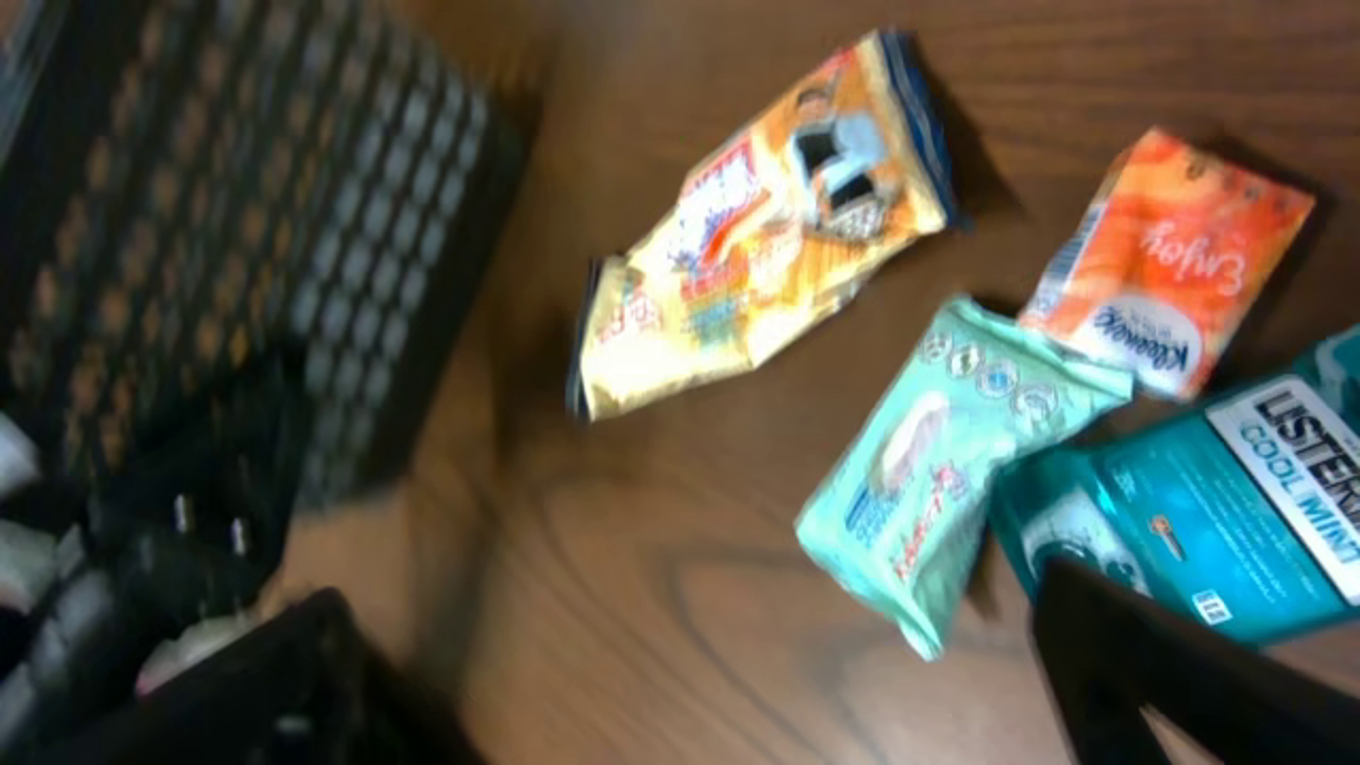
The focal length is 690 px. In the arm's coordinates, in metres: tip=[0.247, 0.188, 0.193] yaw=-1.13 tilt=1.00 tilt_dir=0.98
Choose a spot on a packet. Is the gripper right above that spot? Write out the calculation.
Packet: at (993, 394)
Going straight down, the gripper lands at: (1029, 646)
Error right in the picture ~ 0.011 m, after correcting for the viewing angle (in raw pixels, the point is left of the landing spot)
Error up in the picture ~ 0.080 m
Picture right, in the arm's axes = (cos(yaw), sin(yaw)) = (cos(-1.13), sin(-1.13)) = (0.427, -0.904)
Picture up, in the arm's axes = (-sin(yaw), cos(yaw)) = (0.904, 0.427)
Move = error right * picture right + error up * picture up = 0.011 * (0.427, -0.904) + 0.080 * (0.904, 0.427) = (0.077, 0.024) m
New position = tip + move = (0.247, 0.188) + (0.077, 0.024) = (0.324, 0.212) m
Length of the move = sqrt(0.077**2 + 0.024**2) = 0.081 m
Lined up (within 0.02 m)? 0.081 >= 0.02, so no
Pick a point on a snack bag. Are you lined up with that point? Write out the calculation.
Snack bag: at (1159, 273)
Going straight down, the gripper lands at: (1029, 646)
Error right in the picture ~ 0.064 m
Error up in the picture ~ 0.108 m
Picture right, in the arm's axes = (cos(yaw), sin(yaw)) = (cos(-1.13), sin(-1.13)) = (0.427, -0.904)
Picture up, in the arm's axes = (-sin(yaw), cos(yaw)) = (0.904, 0.427)
Move = error right * picture right + error up * picture up = 0.064 * (0.427, -0.904) + 0.108 * (0.904, 0.427) = (0.125, -0.012) m
New position = tip + move = (0.247, 0.188) + (0.125, -0.012) = (0.372, 0.176) m
Length of the move = sqrt(0.125**2 + (-0.012)**2) = 0.126 m
Lined up (within 0.02 m)? 0.126 >= 0.02, so no
